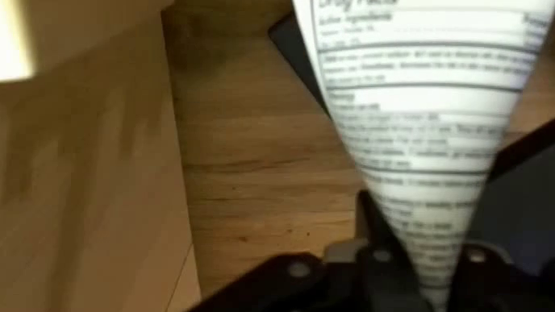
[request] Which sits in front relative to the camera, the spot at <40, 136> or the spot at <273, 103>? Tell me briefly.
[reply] The spot at <40, 136>, by the look of it.
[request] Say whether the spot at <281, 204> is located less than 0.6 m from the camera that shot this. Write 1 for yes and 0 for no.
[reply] 0
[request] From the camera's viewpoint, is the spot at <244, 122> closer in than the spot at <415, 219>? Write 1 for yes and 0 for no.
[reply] 0
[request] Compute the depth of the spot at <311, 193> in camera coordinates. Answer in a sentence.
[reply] That's 1.071 m.
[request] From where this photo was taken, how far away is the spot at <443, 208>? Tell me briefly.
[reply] Somewhere near 0.123 m.
